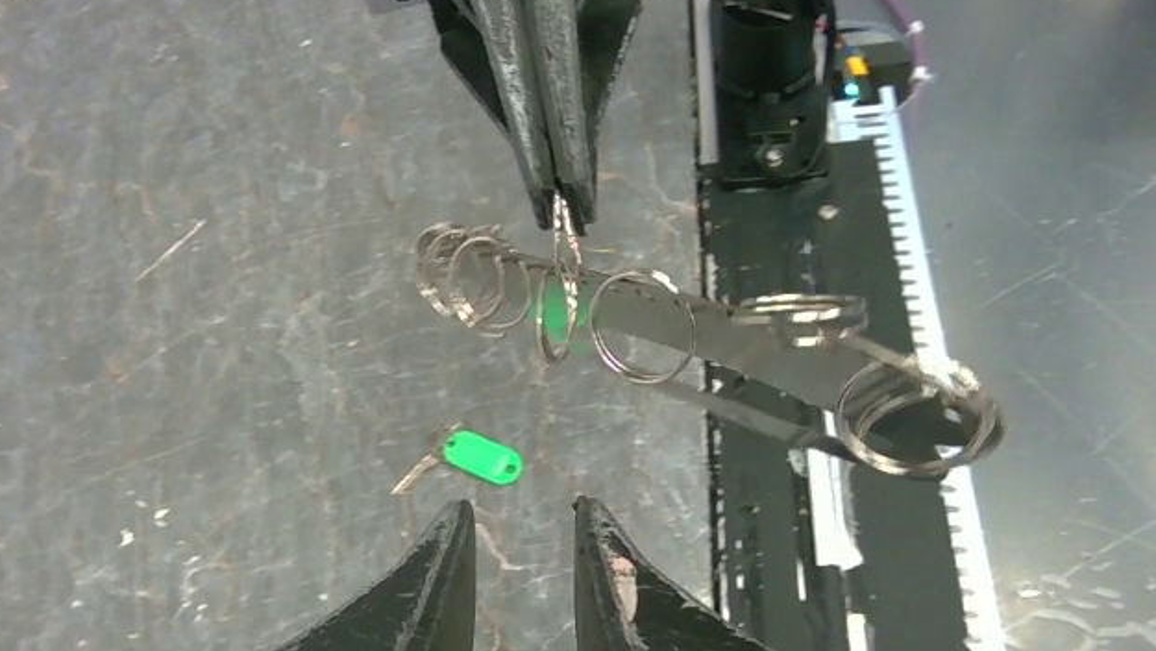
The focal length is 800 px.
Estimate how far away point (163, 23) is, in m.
0.749
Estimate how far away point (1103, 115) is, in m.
0.495
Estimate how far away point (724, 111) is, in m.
0.542
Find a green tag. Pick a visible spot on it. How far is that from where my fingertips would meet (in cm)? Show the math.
Where the fingertips would meet: pixel (522, 519), depth ≈ 14.9 cm
Green tag: pixel (472, 454), depth ≈ 46.5 cm
Forward = object depth − fingertip depth = 46.5 − 14.9 = 31.6 cm
Right of the fingertips ≈ -3.3 cm
Down from the fingertips ≈ 0.2 cm
Total distance = √(forward² + right² + down²) = √(31.6² + (-3.3)² + 0.2²) = 31.8 cm
